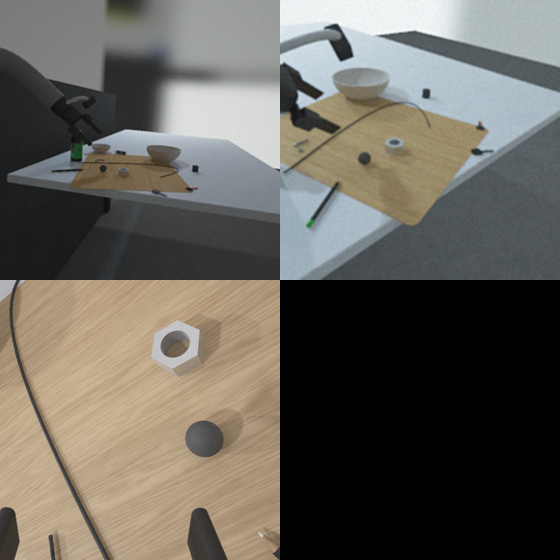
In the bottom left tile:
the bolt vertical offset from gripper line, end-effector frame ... 122 mm down
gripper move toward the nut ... 62 mm to the right, then 48 mm up, then 165 mm forward
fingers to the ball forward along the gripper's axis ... 83 mm
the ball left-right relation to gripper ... right
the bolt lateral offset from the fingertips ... 45 mm to the left
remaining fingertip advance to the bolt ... 91 mm
